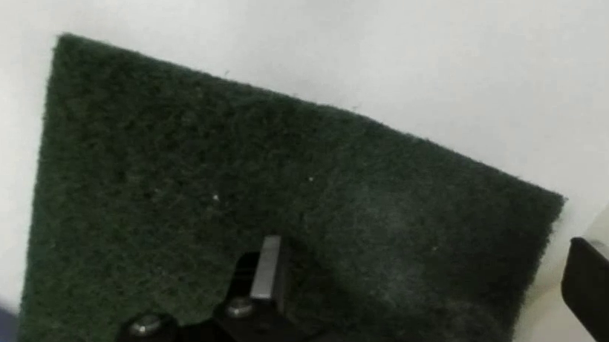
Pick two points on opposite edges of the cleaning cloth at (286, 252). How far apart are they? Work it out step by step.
Real size ~ 17.1 cm
Edges: (32, 221), (529, 282)
Size in pixels = sqrt((529 - 32)**2 + (282 - 221)**2) = 501 px
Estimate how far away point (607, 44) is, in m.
0.173
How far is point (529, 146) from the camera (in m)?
0.186
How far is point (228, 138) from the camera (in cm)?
16.0
